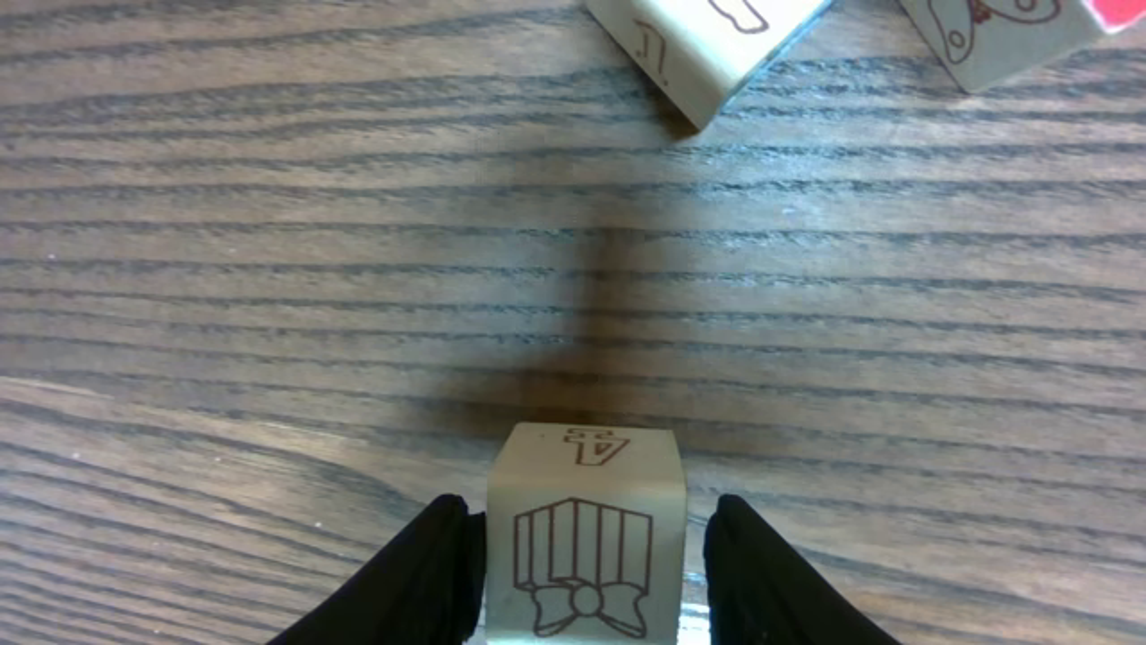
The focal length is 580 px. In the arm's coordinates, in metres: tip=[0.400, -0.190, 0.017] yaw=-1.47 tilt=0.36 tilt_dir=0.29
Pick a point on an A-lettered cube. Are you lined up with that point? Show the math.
A-lettered cube: at (586, 482)
Going straight down, the gripper lands at: (568, 529)
Offset right in the picture ≈ 0.003 m
Offset up in the picture ≈ 0.011 m
Picture right, in the arm's axes = (cos(yaw), sin(yaw)) = (cos(-1.47), sin(-1.47)) = (0.101, -0.995)
Picture up, in the arm's axes = (-sin(yaw), cos(yaw)) = (0.995, 0.101)
Move = offset right × picture right + offset up × picture up = 0.003 × (0.101, -0.995) + 0.011 × (0.995, 0.101) = (0.011, -0.002) m
Target = tip + move = (0.400, -0.190) + (0.011, -0.002) = (0.411, -0.192) m
Length of the move = √(0.011² + (-0.002)²) = 0.011 m
Lined up (within 0.02 m)? 0.011 < 0.02, so yes
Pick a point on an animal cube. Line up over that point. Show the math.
Animal cube: at (992, 36)
Going straight down, the gripper lands at: (568, 529)
Offset right in the picture ≈ 0.063 m
Offset up in the picture ≈ 0.078 m
Picture right, in the arm's axes = (cos(yaw), sin(yaw)) = (cos(-1.47), sin(-1.47)) = (0.101, -0.995)
Picture up, in the arm's axes = (-sin(yaw), cos(yaw)) = (0.995, 0.101)
Move = offset right × picture right + offset up × picture up = 0.063 × (0.101, -0.995) + 0.078 × (0.995, 0.101) = (0.084, -0.055) m
Target = tip + move = (0.400, -0.190) + (0.084, -0.055) = (0.484, -0.245) m
Length of the move = √(0.084² + (-0.055)²) = 0.100 m
Lined up already (within 0.02 m)? 0.100 ≥ 0.02, so no
